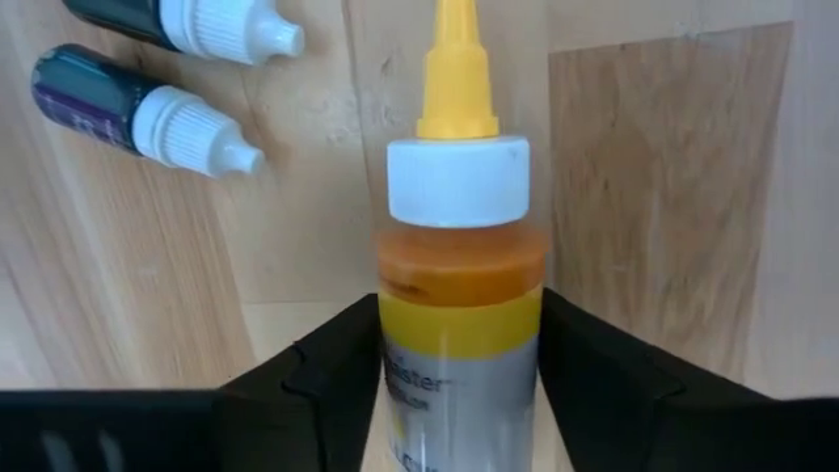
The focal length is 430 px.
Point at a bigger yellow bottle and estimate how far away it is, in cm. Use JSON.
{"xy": [462, 255], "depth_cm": 7.5}
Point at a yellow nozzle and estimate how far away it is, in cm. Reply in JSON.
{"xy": [459, 118], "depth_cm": 7.4}
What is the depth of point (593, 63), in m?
0.082
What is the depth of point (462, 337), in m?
0.078
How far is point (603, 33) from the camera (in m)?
0.080
